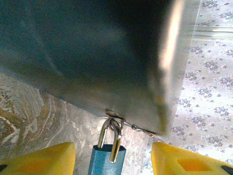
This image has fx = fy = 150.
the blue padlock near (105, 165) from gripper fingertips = 1.6 centimeters
